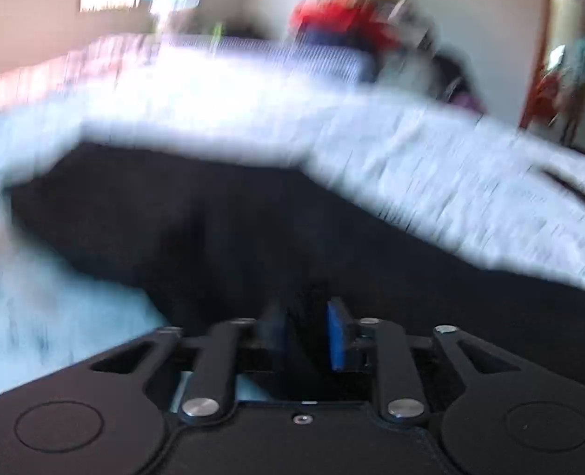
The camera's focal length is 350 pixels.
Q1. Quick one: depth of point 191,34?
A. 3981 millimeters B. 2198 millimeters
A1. B.

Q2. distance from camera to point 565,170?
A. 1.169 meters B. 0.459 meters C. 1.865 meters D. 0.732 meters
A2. B.

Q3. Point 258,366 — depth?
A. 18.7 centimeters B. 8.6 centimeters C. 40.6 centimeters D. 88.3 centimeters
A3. B.

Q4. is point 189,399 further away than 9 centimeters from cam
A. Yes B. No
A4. B.

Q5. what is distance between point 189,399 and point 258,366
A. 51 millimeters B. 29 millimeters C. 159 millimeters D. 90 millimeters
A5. B.

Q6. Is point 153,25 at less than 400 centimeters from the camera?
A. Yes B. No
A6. A.

